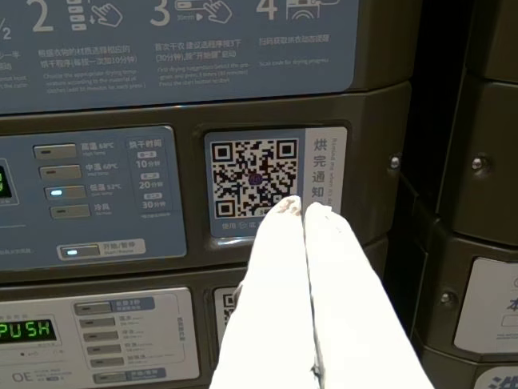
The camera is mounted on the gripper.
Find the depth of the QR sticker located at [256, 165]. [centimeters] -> The camera is separated from the QR sticker located at [256, 165] by 37.7 centimeters.
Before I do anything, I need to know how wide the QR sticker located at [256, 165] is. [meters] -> The width across the QR sticker located at [256, 165] works out to 0.062 meters.
